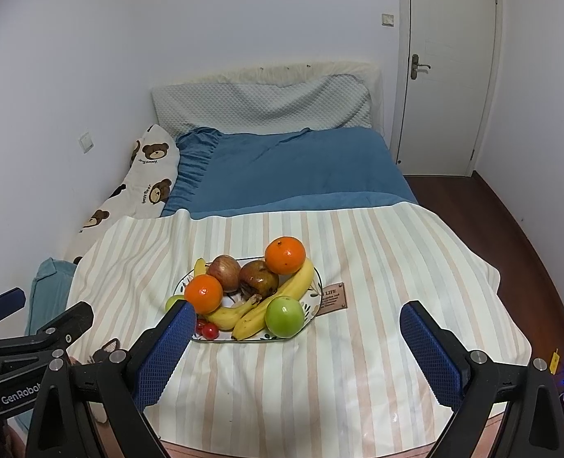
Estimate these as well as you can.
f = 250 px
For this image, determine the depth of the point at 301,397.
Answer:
roughly 11.0 inches
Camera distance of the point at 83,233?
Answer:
roughly 34.9 inches
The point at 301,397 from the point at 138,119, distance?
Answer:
roughly 67.7 inches
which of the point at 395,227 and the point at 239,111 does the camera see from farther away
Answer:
the point at 239,111
